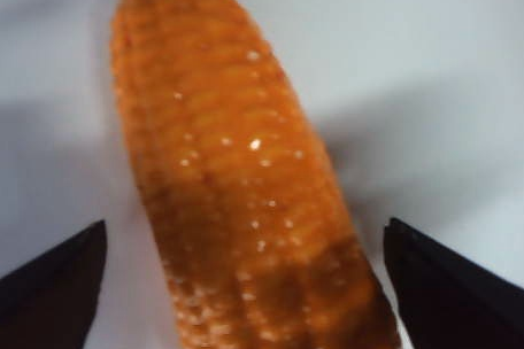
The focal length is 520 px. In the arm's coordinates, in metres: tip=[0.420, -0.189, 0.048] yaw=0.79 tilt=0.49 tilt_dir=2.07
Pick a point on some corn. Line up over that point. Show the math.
Corn: at (238, 202)
Spot straight below the gripper: (246, 238)
Gap right in the picture ≈ -0.005 m
Gap up in the picture ≈ 0.009 m
Picture right, in the arm's axes = (cos(yaw), sin(yaw)) = (cos(0.79), sin(0.79)) = (0.704, 0.710)
Picture up, in the arm's axes = (-sin(yaw), cos(yaw)) = (-0.710, 0.704)
Move = gap right * picture right + gap up * picture up = -0.005 * (0.704, 0.710) + 0.009 * (-0.710, 0.704) = (-0.010, 0.003) m
Goal = tip + move = (0.420, -0.189) + (-0.010, 0.003) = (0.410, -0.186) m
Distance to move = sqrt((-0.010)^2 + 0.003^2) = 0.010 m
Lined up already (within 0.02 m)? 0.010 < 0.02, so yes
